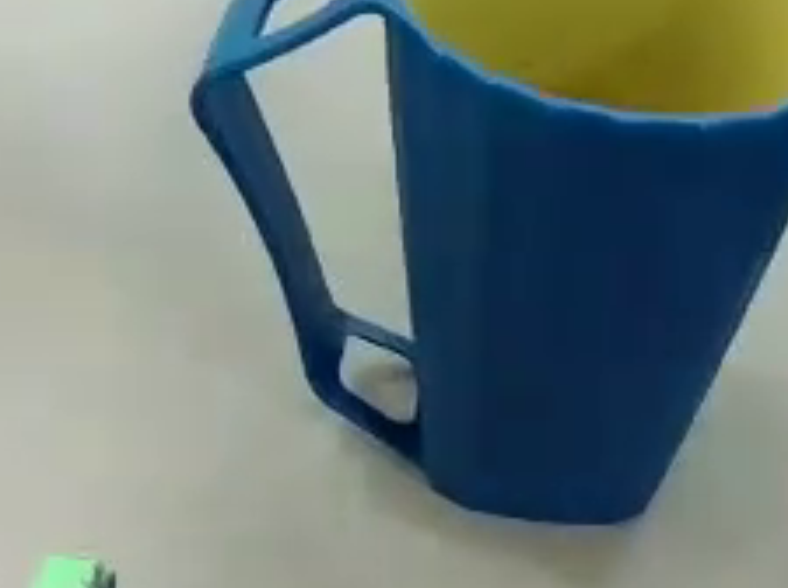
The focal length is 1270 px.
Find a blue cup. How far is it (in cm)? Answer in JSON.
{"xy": [586, 232], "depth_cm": 18.7}
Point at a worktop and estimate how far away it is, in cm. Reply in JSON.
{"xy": [8, 232], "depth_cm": 30.5}
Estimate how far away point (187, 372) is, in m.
0.279
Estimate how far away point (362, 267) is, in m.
0.308
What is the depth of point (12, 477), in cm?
25.3
